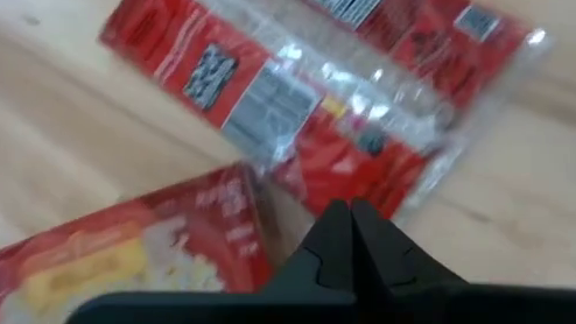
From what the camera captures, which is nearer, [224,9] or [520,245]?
[520,245]

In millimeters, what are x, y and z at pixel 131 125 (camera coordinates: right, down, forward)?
(-76, -18, 184)

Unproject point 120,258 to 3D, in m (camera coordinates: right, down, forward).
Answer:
(-0.064, 0.037, 0.147)

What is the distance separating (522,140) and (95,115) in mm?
193

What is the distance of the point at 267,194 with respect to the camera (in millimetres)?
162

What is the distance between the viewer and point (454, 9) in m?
0.149

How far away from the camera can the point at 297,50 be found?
16.4 centimetres

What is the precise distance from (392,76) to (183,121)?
0.096 metres

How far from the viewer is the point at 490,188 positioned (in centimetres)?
13.6

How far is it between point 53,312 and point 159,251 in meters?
0.051

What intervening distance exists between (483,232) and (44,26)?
241 millimetres

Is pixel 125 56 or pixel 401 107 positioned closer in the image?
pixel 401 107

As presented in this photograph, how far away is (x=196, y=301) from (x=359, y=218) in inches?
2.29

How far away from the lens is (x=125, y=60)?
191 mm

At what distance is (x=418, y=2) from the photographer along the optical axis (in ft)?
0.505

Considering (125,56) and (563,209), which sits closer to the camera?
(563,209)

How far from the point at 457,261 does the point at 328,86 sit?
3.33 inches

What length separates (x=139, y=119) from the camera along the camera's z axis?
184 mm

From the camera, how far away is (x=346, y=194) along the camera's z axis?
0.487ft

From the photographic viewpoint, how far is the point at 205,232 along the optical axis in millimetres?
142

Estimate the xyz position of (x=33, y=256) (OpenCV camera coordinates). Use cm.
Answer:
(-10.4, 3.9, 15.7)
